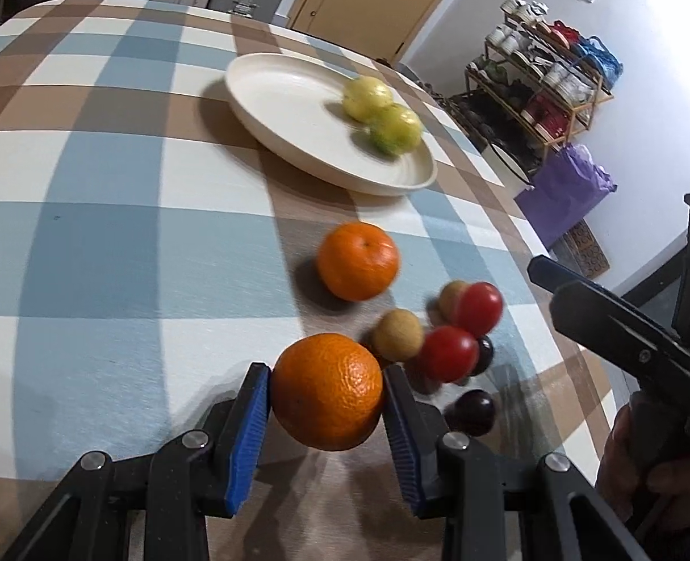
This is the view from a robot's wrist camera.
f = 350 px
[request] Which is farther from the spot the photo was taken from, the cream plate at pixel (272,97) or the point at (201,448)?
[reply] The cream plate at pixel (272,97).
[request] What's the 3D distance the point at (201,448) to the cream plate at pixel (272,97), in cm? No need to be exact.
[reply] About 37 cm.
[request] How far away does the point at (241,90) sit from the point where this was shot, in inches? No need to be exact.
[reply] About 12 in.
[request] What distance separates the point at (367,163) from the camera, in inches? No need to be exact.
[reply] About 14 in.
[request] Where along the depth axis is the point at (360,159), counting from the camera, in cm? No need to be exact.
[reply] About 35 cm.
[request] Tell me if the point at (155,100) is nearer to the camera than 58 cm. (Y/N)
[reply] Y.
